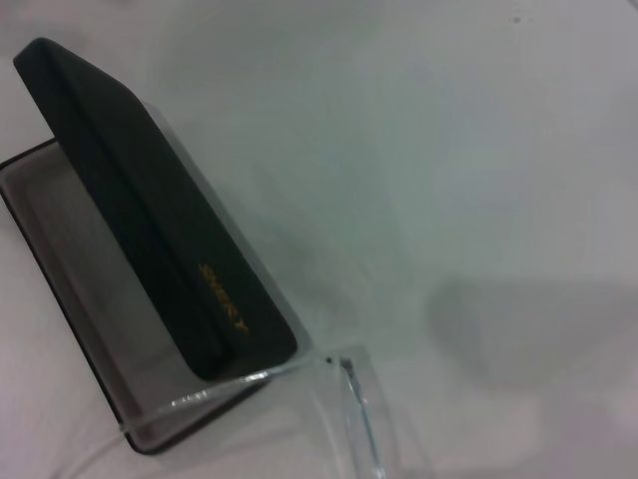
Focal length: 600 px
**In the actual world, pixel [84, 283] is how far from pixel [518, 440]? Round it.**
The distance is about 0.21 m.

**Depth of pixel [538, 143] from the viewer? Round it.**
The camera is 0.34 m from pixel [538, 143].

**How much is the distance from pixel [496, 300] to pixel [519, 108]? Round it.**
Looks like 0.12 m.

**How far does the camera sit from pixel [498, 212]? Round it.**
About 0.32 m.

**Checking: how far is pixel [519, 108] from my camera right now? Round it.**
Depth: 0.34 m.

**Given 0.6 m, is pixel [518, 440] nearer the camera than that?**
Yes

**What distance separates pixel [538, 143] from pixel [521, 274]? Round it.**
~0.08 m

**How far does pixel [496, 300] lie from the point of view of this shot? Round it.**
Maybe 0.30 m.

